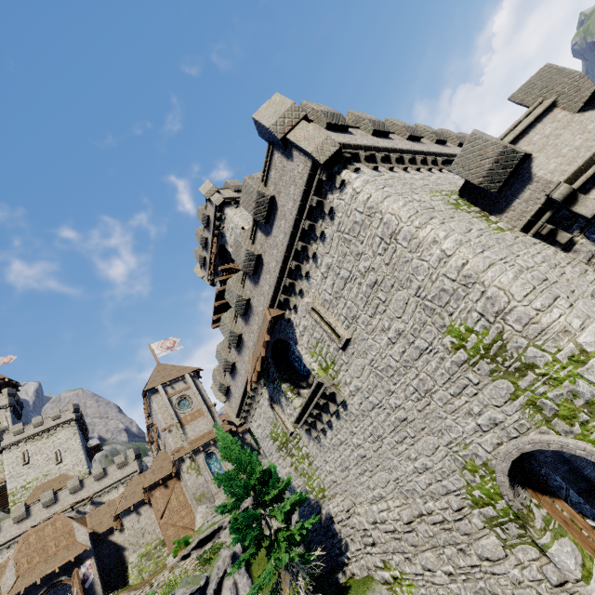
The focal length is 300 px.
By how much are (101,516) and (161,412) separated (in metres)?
13.2

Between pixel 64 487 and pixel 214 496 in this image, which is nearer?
pixel 214 496

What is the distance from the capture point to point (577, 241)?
9.57 meters

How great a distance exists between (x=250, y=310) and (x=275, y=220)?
5.87 m

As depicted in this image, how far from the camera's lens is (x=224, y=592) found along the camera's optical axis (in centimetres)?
1942

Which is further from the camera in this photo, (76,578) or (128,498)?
(128,498)

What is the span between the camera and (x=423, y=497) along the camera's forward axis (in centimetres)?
1099

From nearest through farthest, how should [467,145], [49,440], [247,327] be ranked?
[467,145]
[247,327]
[49,440]

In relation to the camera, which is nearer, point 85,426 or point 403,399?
point 403,399

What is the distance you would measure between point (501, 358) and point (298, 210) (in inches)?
324

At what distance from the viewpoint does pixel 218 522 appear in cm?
2681

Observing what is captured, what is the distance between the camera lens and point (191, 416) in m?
34.8

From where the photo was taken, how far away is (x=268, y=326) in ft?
49.9

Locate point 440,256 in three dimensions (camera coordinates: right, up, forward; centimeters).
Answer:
(399, 116, 833)

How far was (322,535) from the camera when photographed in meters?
16.5

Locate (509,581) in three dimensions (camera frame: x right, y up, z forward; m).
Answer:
(6.25, -8.36, 8.76)

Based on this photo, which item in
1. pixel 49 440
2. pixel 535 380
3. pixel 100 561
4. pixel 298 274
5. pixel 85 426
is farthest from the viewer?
pixel 85 426

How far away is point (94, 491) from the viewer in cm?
4347

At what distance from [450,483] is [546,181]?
406 inches

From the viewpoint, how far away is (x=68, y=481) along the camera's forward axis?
141ft

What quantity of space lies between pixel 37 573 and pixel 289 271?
37.1 m

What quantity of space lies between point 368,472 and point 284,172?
43.3 feet

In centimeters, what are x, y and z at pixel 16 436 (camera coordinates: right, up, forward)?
(-4694, -2320, 4966)
